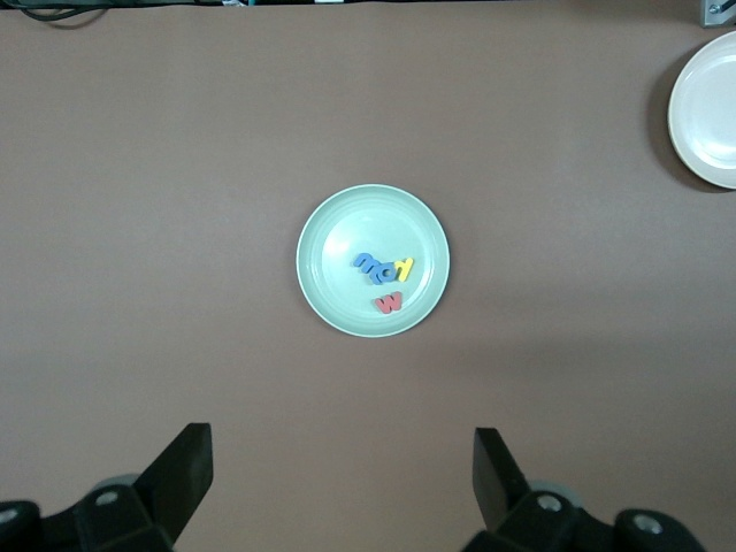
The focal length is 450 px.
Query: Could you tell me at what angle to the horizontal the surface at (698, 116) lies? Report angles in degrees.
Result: 6
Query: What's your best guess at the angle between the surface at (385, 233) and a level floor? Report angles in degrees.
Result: 1
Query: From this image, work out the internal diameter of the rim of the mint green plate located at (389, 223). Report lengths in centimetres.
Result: 18.8
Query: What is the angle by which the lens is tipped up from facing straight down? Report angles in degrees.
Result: 3
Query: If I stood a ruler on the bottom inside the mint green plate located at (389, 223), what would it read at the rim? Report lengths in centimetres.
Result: 2.0
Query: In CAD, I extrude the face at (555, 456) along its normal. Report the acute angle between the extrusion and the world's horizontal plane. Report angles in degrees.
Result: 90
